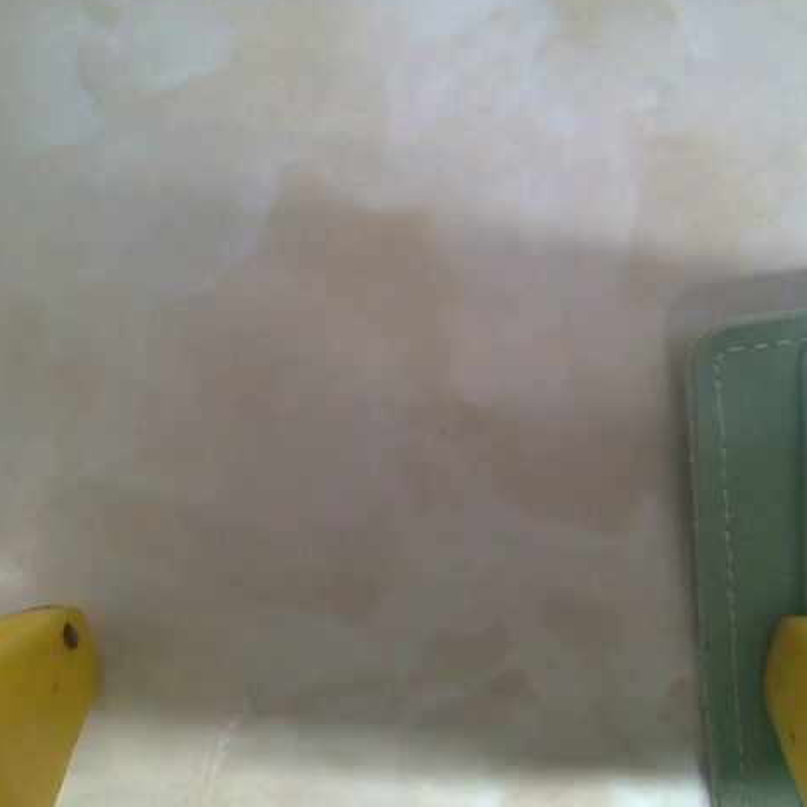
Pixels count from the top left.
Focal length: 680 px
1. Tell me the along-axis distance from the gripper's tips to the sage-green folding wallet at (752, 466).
9 millimetres
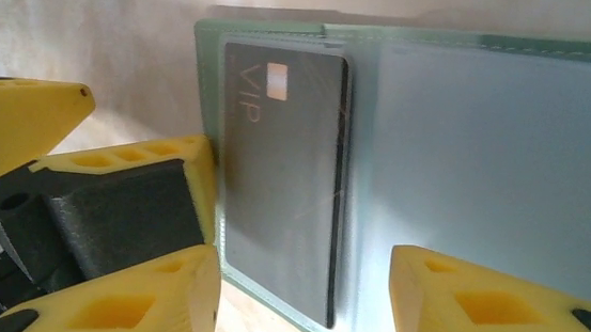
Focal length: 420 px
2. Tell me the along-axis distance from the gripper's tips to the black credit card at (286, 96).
53 millimetres
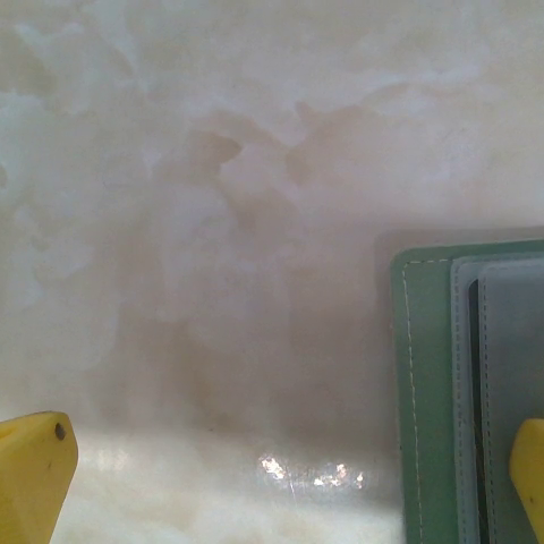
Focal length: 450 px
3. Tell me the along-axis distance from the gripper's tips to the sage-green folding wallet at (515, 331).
12 millimetres
